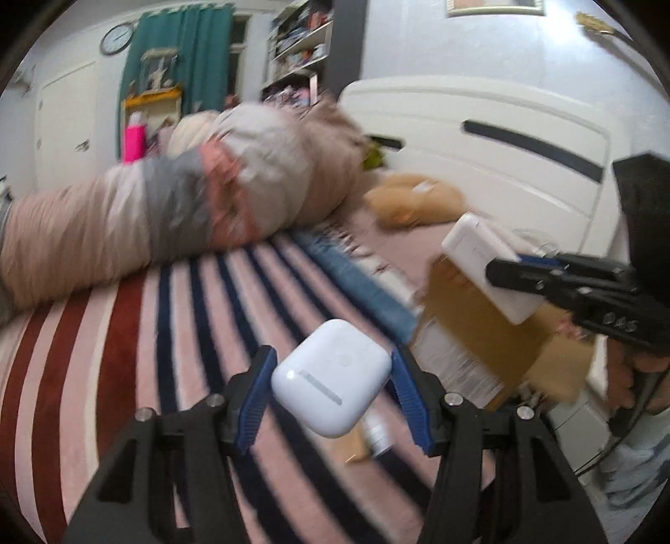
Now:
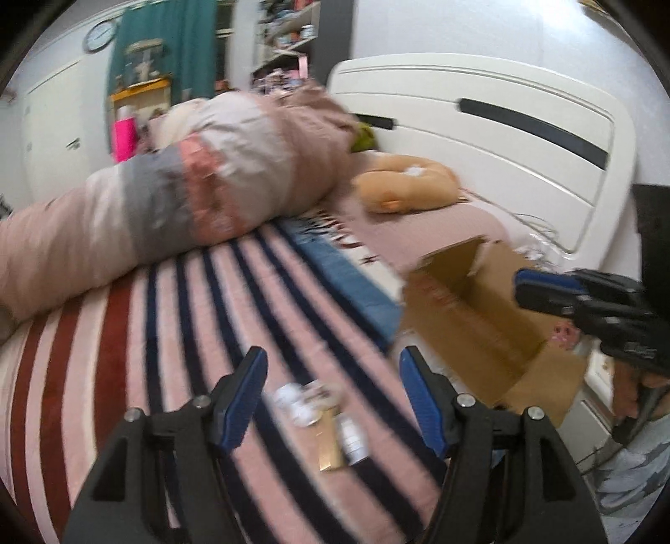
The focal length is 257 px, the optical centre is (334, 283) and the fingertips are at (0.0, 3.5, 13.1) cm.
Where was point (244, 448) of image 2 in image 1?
[262, 442]
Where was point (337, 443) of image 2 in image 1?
[361, 434]
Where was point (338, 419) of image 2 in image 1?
[361, 411]
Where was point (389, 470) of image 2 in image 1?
[412, 461]
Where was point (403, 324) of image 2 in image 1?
[418, 327]
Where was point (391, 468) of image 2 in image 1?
[414, 460]
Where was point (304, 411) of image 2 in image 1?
[322, 407]
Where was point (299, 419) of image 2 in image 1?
[318, 415]
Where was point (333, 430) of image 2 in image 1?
[356, 421]
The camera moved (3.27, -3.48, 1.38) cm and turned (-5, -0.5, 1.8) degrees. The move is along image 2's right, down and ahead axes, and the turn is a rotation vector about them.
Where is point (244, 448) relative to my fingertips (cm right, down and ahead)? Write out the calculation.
Same point in image 1: (262, 442)
Lens distortion: too large to triangulate
Depth ≈ 23.9 cm
Right of the camera ≈ -10.4 cm
Down from the camera ≈ 19.1 cm
Offset = (right, down, depth) - fingertips = (-10.4, 19.1, 23.9) - (0.0, 3.5, 13.1) = (-10.4, 15.6, 10.8) cm
If I closed now, would that point be between the fingertips? no
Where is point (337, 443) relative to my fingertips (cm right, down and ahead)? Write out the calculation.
Same point in image 1: (361, 434)
Lens distortion: too large to triangulate
Depth ≈ 25.0 cm
Right of the camera ≈ 0.3 cm
Down from the camera ≈ 18.1 cm
Offset = (right, down, depth) - fingertips = (0.3, 18.1, 25.0) - (0.0, 3.5, 13.1) = (0.3, 14.6, 11.9) cm
If I closed now, would that point be between the fingertips? no
